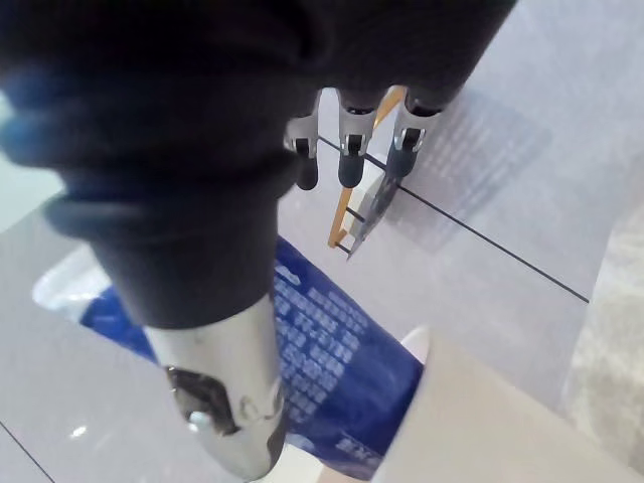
> depth of the spot at pixel (86, 251)
Use a full sentence.
The estimated depth of the spot at pixel (86, 251) from the camera is 8.3 centimeters.
> From where the camera is, is the spot at pixel (588, 111) the more distant one compared to the spot at pixel (44, 445)?
nope
> At what distance from the camera does the spot at pixel (486, 329) appear? Use a full sentence.
The range from the camera to the spot at pixel (486, 329) is 56.3 centimeters.
> i need the depth for the spot at pixel (542, 394)
Use a full sentence.
The scene depth at the spot at pixel (542, 394) is 59.6 centimeters.
